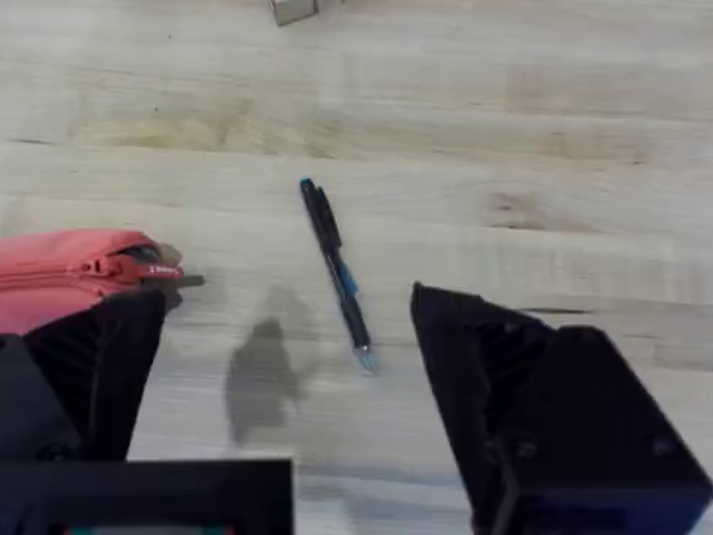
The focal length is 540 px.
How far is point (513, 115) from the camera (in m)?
0.410
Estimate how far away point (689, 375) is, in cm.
36.5
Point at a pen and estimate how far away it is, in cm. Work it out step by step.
Position in the image: (312, 193)
Edge pixels: (308, 178), (373, 367)
Span in the image = √((373 - 308)² + (367 - 178)²) = 200 px
Physical span ≈ 14.2 cm
Depth = focal length · physical span / span in the image = 540 · 14.2 / 200 = 38.3 cm
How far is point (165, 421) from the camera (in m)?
0.374
